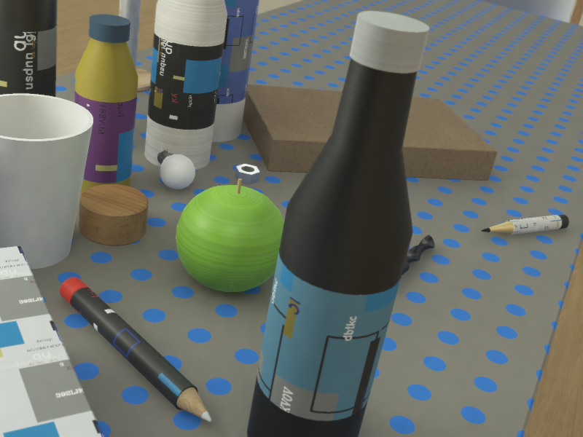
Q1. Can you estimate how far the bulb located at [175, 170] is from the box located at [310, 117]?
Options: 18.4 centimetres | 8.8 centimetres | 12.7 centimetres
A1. 18.4 centimetres

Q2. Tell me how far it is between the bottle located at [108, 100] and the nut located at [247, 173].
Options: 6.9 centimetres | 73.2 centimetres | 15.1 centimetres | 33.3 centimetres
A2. 15.1 centimetres

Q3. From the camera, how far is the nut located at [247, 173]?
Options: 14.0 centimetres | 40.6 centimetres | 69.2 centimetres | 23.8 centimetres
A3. 69.2 centimetres

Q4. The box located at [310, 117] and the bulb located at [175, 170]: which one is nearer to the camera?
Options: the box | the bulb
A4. the bulb

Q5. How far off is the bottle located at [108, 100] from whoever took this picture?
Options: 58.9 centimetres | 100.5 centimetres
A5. 58.9 centimetres

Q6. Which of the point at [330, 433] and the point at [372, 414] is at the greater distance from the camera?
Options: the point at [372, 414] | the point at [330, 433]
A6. the point at [372, 414]

